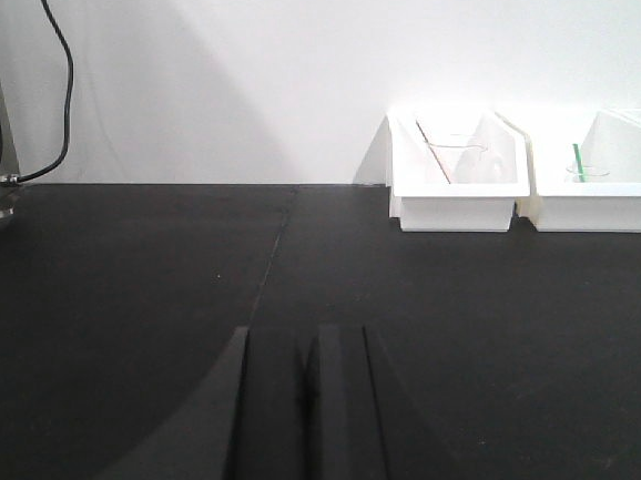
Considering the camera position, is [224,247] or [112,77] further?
[112,77]

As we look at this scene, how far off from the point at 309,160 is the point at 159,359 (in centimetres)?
49.9

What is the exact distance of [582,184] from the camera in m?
0.639

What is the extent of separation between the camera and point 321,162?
0.875 m

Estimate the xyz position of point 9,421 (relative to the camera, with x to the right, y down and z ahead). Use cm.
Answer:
(-21.5, 12.6, 37.9)

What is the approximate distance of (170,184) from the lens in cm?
89.4

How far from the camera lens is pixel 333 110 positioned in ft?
2.765

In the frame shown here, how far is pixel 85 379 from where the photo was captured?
0.422 meters

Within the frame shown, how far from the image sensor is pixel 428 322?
0.493 metres

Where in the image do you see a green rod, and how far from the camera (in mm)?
[578, 161], 811 mm

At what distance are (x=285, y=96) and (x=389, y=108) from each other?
0.161 meters

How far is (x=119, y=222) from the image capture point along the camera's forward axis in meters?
0.738

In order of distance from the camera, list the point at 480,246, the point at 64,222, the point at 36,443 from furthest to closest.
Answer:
the point at 64,222
the point at 480,246
the point at 36,443

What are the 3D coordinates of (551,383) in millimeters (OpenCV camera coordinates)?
(169, 105, 411)

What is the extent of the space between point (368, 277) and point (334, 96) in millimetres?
369

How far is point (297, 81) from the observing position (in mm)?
830

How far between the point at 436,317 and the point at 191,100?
0.549m

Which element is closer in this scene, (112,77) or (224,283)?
(224,283)
